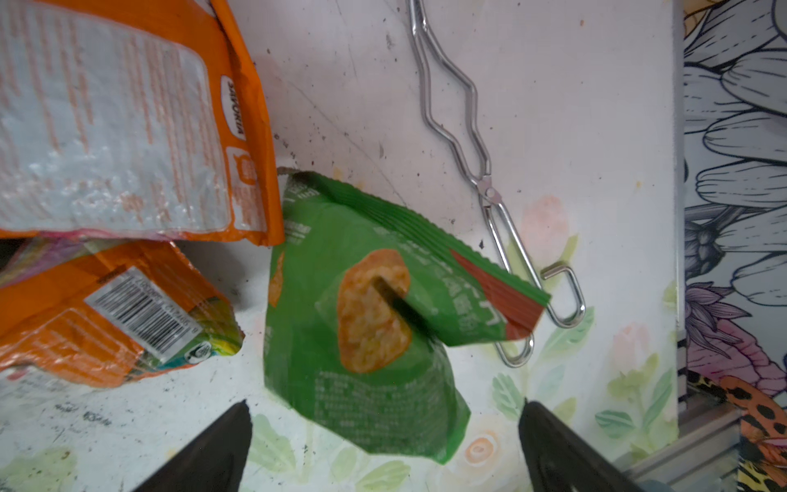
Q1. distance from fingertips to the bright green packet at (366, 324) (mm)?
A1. ~39 mm.

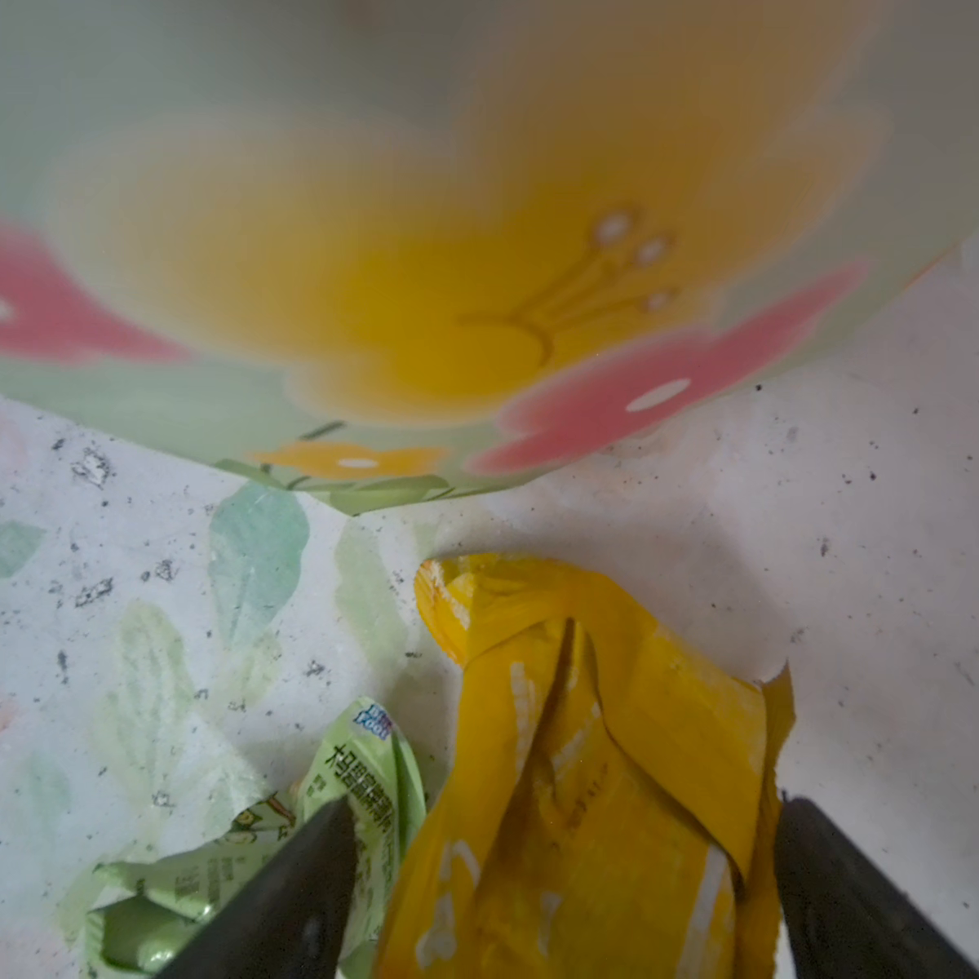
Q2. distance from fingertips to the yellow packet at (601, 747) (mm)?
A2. ~22 mm.

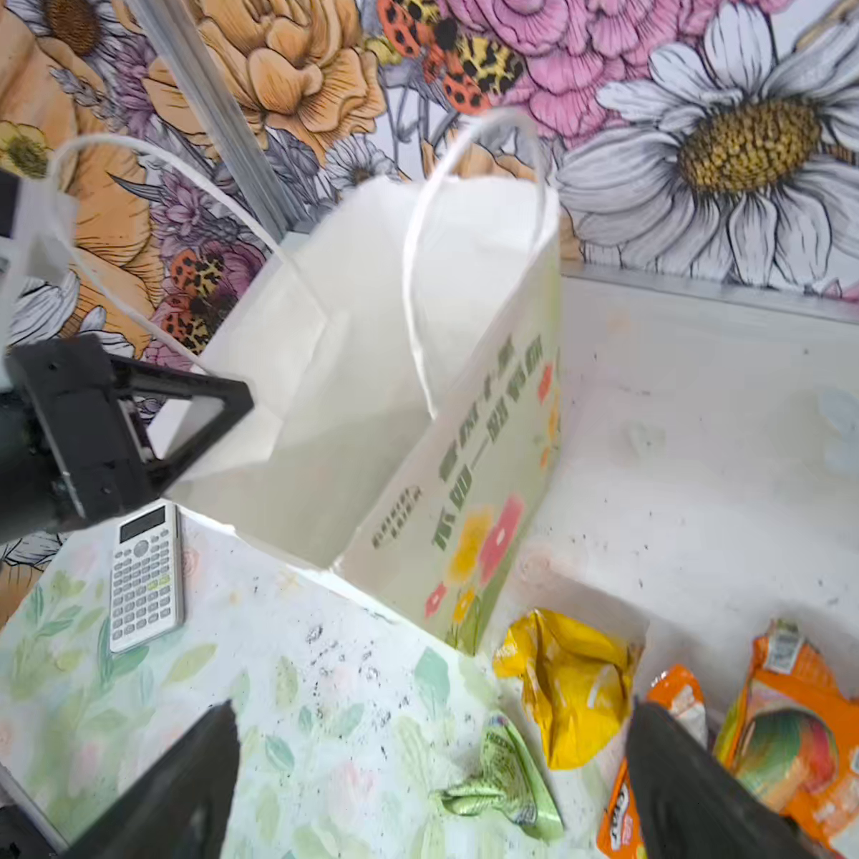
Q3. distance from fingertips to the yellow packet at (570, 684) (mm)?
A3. ~247 mm.

